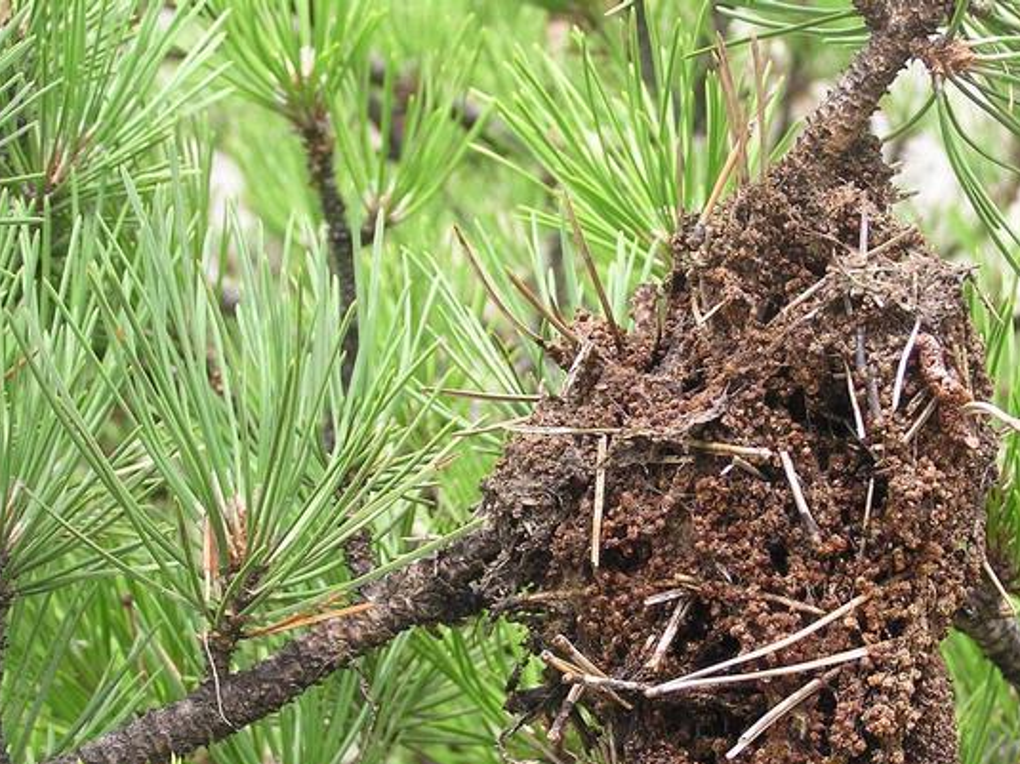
Query: What's the depth of the dead brown pine needle @ <759, 675> in this frame? Report lengths in metres. Leave out the unit.
Result: 0.440
Query: How long is the dead brown pine needle @ <759, 675> in reality? Report lengths in metres. Leave out the unit.
Result: 0.042
Query: Distance of the pine branch @ <336, 225> from the lens? Report lengths in metres. Leave out the unit.
Result: 0.641
